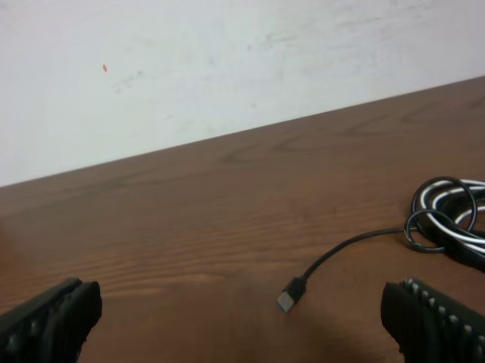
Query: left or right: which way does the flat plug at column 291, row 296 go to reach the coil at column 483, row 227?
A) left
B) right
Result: B
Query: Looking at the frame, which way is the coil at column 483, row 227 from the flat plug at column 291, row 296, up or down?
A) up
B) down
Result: A
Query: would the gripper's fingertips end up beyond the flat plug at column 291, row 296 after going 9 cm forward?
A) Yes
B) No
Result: B
